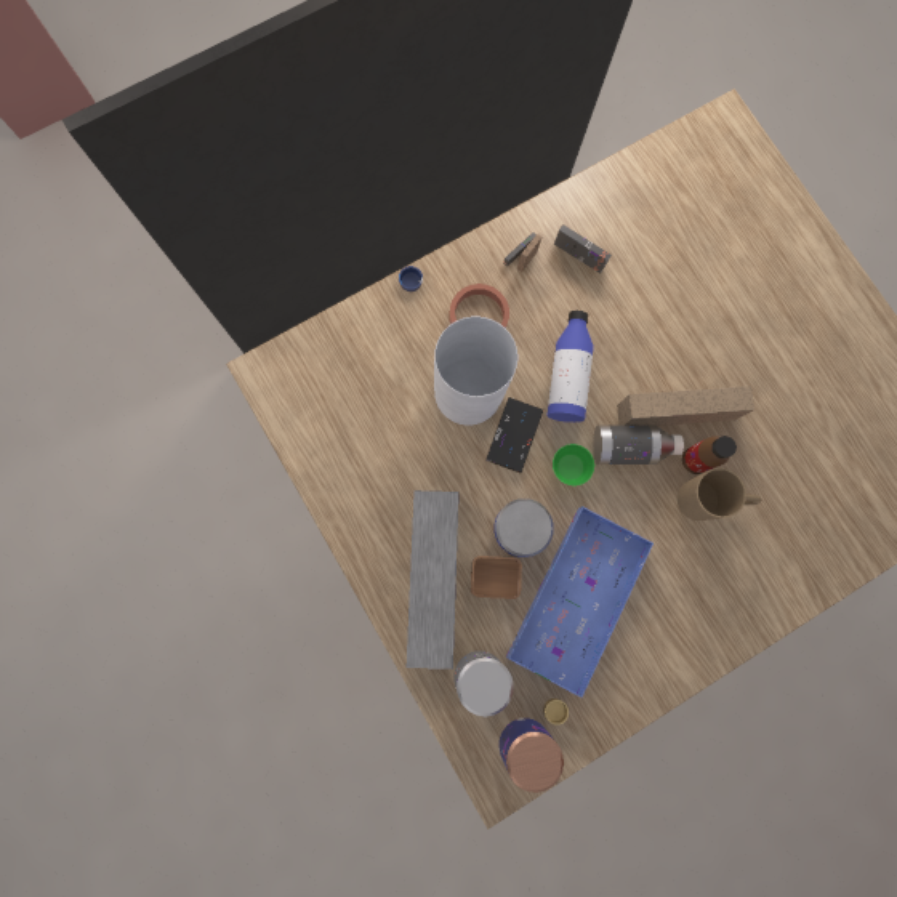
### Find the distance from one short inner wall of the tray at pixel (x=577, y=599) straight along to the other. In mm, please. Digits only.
240

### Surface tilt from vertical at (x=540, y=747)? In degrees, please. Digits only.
89

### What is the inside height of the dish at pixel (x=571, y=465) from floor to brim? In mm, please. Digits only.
23

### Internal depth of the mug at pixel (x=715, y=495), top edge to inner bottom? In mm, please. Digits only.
88

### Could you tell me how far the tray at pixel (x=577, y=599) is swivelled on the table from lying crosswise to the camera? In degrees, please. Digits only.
63

